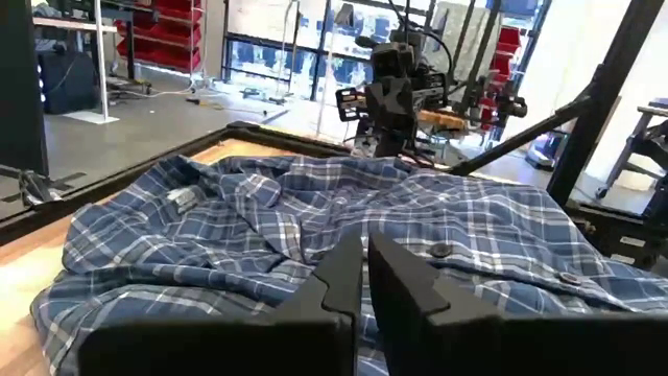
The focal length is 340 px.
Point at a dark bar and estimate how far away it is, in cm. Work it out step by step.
Position in the image: (618, 62)
Edge pixels: (589, 92), (613, 103)
Apparent size = √((613 − 589)² + (103 − 92)²) = 26 px
Real size ≈ 4.6 cm
Distance from the camera = focal length × real size ÷ apparent size = 340 × 4.6 ÷ 26 = 60.2 cm
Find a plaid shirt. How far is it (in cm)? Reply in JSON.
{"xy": [205, 243], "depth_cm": 35.1}
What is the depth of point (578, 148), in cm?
65.2
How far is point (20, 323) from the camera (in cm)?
25.1
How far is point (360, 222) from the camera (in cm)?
36.8
